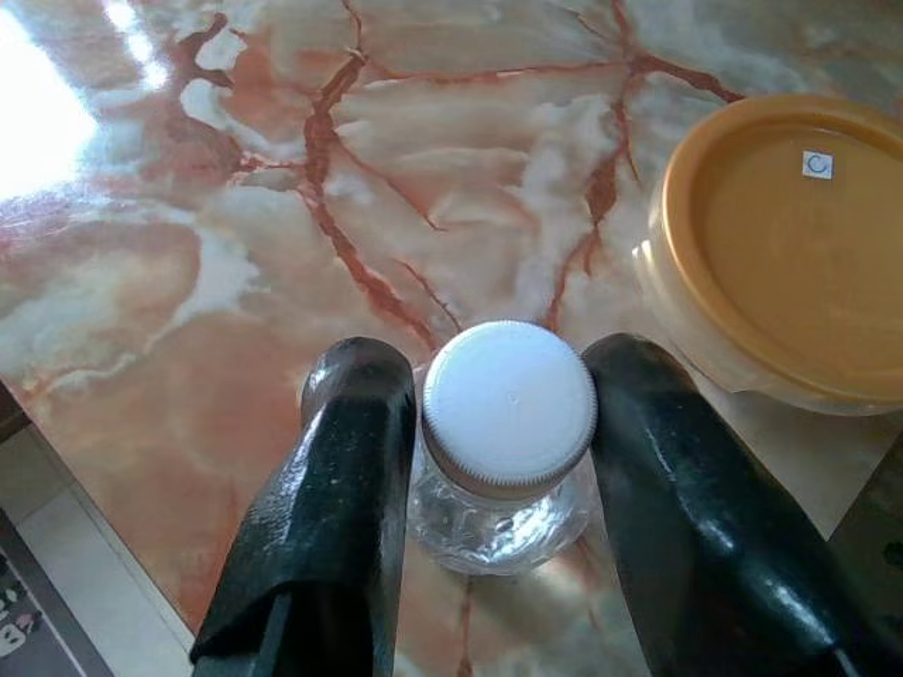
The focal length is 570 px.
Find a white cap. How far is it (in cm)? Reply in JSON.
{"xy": [510, 394], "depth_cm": 9.3}
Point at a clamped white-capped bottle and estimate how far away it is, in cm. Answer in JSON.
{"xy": [502, 480], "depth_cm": 8.9}
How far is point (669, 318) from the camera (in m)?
0.21
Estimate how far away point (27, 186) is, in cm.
26.7
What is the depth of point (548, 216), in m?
0.27
